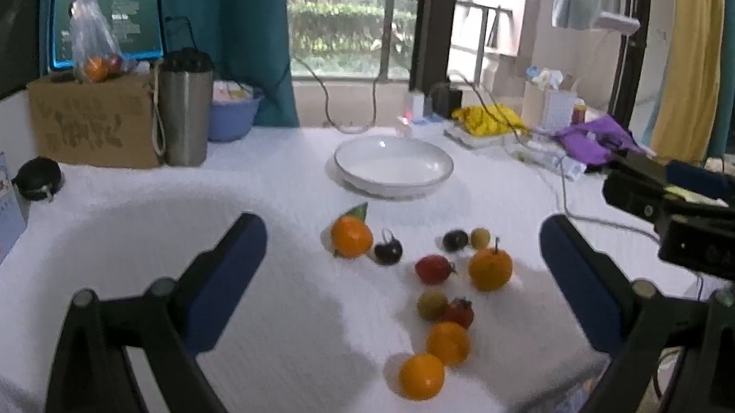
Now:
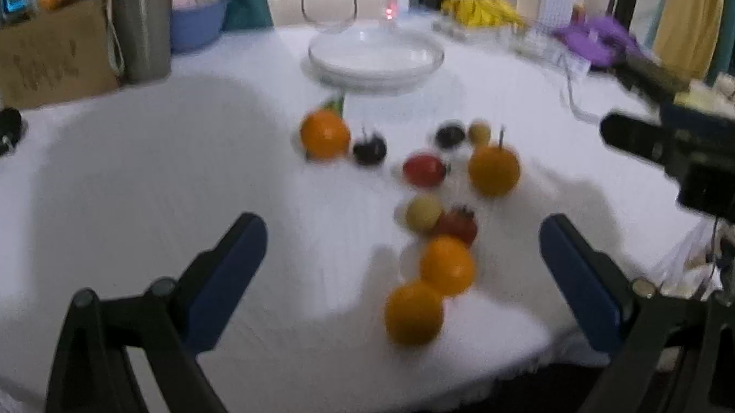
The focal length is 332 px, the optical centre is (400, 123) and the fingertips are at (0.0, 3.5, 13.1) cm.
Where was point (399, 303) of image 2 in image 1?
[411, 368]
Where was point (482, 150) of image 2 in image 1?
[481, 253]
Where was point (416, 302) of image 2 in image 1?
[422, 366]
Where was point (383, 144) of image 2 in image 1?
[400, 247]
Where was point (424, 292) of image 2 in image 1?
[429, 360]
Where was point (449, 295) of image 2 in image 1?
[449, 364]
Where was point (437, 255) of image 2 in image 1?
[440, 335]
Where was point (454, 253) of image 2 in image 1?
[455, 333]
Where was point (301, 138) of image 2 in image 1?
[331, 238]
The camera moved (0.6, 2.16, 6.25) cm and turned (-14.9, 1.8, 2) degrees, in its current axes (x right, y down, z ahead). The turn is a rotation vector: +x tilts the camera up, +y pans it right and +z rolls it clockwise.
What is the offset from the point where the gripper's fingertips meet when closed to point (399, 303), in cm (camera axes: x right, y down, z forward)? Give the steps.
Match in image 1: (411, 368)
Lens distortion: too large to triangulate
Depth ≈ 14.8 cm
Right of the camera ≈ 0.0 cm
Down from the camera ≈ 9.0 cm
From the fingertips = (right, down, depth) - fingertips = (0.0, 9.0, 14.8) - (0.0, 3.5, 13.1) = (0.0, 5.5, 1.7) cm
Is that point where the fingertips would close? no
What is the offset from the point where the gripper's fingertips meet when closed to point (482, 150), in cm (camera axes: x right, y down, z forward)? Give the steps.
Match in image 1: (481, 253)
Lens distortion: too large to triangulate
Depth ≈ 25.2 cm
Right of the camera ≈ 6.4 cm
Down from the camera ≈ 2.1 cm
From the fingertips = (right, down, depth) - fingertips = (6.4, 2.1, 25.2) - (0.0, 3.5, 13.1) = (6.4, -1.4, 12.1) cm
Is that point where the fingertips would close? no
